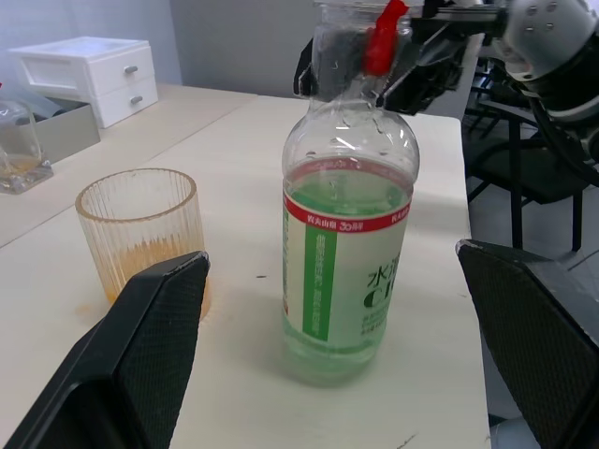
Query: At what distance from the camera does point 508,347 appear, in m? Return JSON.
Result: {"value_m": 0.08}
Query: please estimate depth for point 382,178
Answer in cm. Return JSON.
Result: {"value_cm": 17}
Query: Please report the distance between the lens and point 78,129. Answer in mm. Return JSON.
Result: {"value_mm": 493}
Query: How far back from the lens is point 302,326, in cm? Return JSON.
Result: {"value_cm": 21}
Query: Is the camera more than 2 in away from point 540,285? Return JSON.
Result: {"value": true}
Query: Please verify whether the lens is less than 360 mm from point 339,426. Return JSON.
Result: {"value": true}
